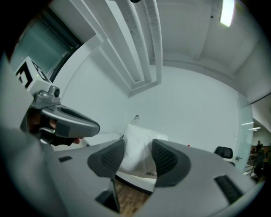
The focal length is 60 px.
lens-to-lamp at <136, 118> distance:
739 millimetres.
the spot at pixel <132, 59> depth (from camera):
836 millimetres.
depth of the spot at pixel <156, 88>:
1103 millimetres.
